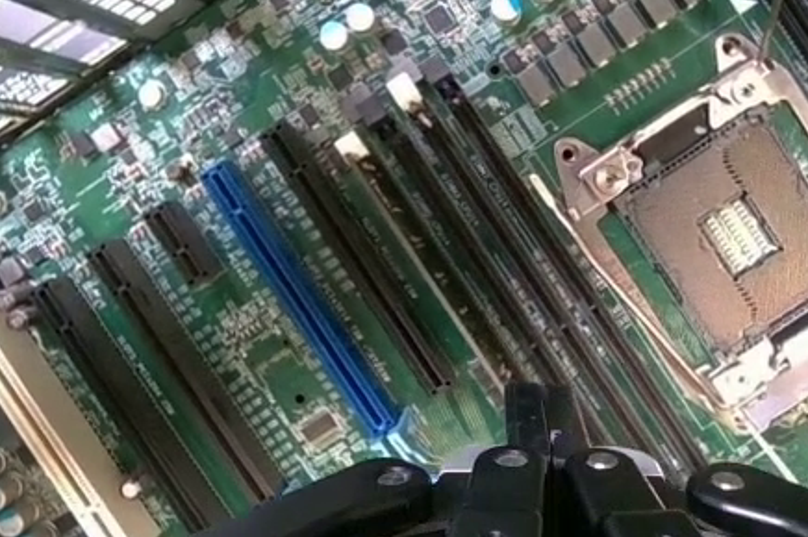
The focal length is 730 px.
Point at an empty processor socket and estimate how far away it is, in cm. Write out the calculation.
Pixel: (745, 232)
Edges: (685, 153), (792, 320)
Apparent size = sqrt((792 - 685)**2 + (320 - 153)**2) = 198 px
Physical size ~ 5.8 cm
Depth = focal length * physical size / apparent size = 730 * 5.8 / 198 = 21.4 cm
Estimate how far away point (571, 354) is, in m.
0.212
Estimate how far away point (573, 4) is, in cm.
21.3
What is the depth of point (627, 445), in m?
0.212
